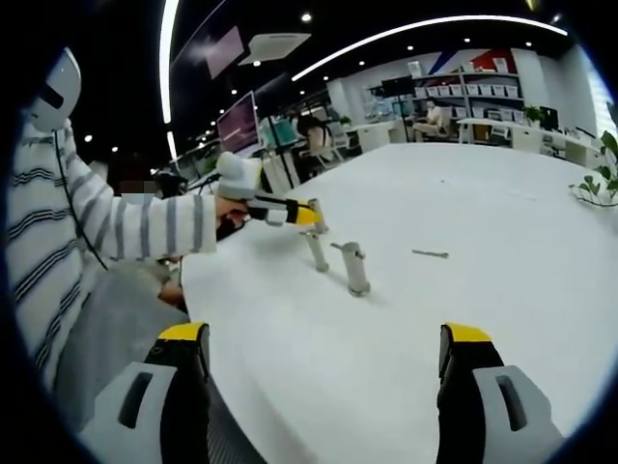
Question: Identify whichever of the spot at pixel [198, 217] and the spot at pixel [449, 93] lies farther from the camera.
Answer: spot at pixel [449, 93]

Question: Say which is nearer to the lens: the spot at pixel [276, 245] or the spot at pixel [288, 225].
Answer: spot at pixel [276, 245]

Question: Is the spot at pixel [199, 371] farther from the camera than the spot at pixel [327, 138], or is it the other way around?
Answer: spot at pixel [327, 138]

